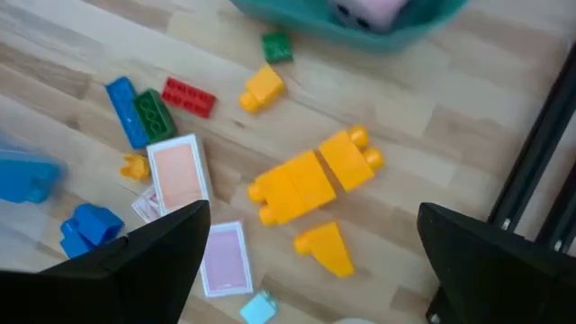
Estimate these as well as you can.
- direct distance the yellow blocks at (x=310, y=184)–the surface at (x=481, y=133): 21.0 cm
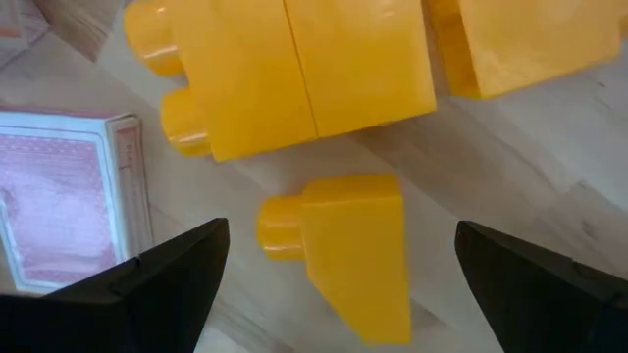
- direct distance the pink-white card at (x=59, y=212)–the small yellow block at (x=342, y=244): 12.9 cm
